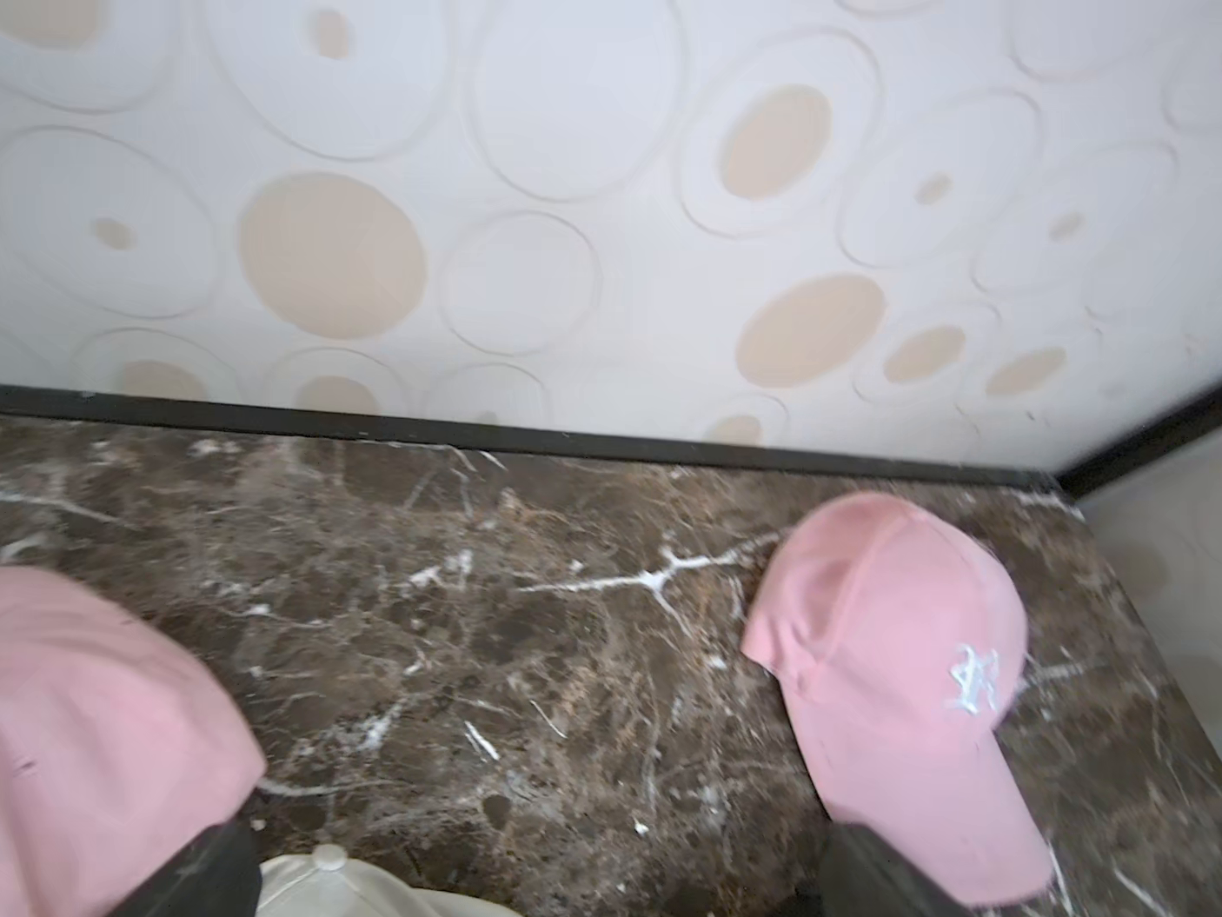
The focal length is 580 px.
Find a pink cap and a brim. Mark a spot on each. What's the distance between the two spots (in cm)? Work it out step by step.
Pink cap: at (886, 632), depth ≈ 36.4 cm
Brim: at (938, 798), depth ≈ 35.9 cm
Difference across the image ≈ 9.9 cm
Depth difference = 36.4 - 35.9 = 0.5 cm
Distance = √(difference across the image² + depth difference²) = √(9.9² + 0.5²) = 9.9 cm
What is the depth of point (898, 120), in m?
0.307
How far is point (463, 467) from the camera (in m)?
0.418
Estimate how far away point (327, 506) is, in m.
0.376
